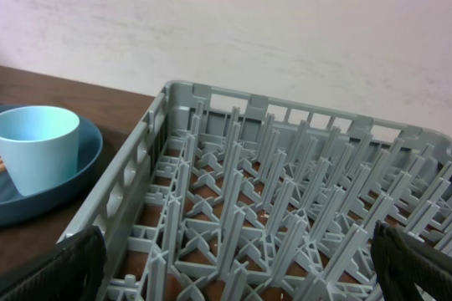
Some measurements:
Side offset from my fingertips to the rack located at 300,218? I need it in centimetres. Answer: Just about 5.9 cm right.
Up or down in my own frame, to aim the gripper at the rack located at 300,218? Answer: Go down.
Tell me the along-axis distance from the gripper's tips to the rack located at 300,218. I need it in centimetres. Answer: 11.7 cm ahead.
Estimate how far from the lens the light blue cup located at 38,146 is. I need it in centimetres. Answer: That's 24.7 cm.
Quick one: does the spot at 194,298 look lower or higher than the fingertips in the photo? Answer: The spot at 194,298 is lower in the photo.
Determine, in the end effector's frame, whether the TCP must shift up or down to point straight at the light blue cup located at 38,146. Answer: You'd move down.
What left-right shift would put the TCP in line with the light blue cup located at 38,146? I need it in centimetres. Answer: 17.9 cm left, more or less.
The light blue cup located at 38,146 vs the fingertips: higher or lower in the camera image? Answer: In the camera image, the light blue cup located at 38,146 appears higher than the fingertips.
